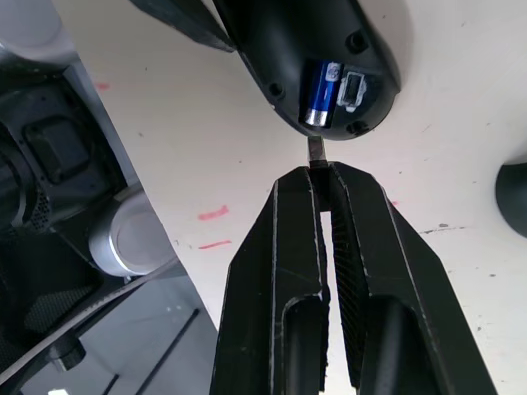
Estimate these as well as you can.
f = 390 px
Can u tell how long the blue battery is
0.030 m
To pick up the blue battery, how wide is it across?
0.011 m
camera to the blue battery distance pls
0.168 m
